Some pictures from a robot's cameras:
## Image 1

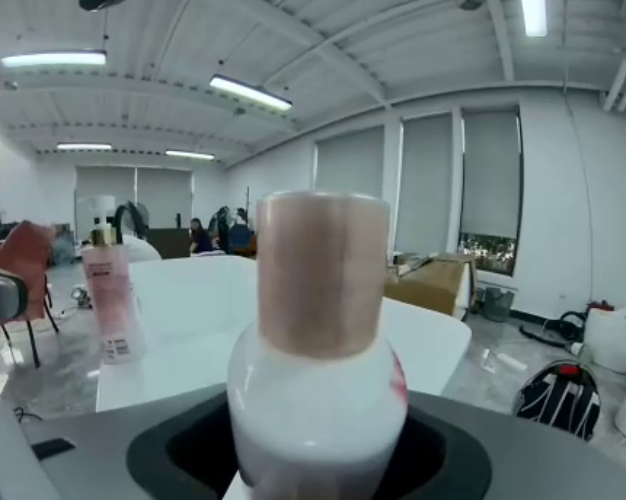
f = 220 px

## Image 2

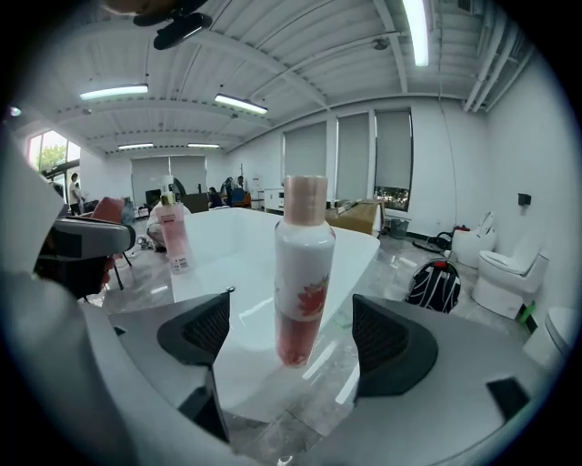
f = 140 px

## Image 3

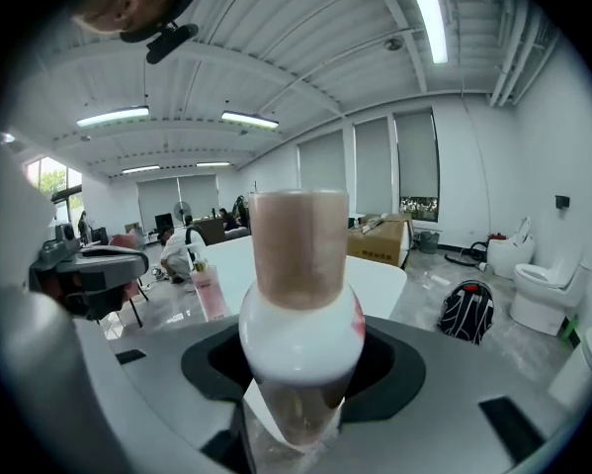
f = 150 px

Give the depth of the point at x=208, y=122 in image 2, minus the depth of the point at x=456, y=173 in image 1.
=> 0.55 meters
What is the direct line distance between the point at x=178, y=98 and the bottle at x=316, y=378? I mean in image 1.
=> 4.22 meters
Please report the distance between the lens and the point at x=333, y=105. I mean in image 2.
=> 2.47 meters
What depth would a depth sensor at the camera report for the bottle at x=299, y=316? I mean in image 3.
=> 0.05 meters
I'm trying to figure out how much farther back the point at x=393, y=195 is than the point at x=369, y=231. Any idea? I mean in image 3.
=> 0.92 meters
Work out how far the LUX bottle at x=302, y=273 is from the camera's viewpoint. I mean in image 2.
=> 0.09 meters
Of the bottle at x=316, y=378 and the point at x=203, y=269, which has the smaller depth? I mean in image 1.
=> the bottle at x=316, y=378
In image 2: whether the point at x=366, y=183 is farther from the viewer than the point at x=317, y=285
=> yes
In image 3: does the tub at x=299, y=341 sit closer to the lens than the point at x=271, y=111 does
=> yes
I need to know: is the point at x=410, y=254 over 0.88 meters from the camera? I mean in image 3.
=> yes
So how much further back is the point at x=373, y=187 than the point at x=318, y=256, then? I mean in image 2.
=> 2.56 meters
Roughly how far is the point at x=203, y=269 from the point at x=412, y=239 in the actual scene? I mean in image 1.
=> 2.85 meters
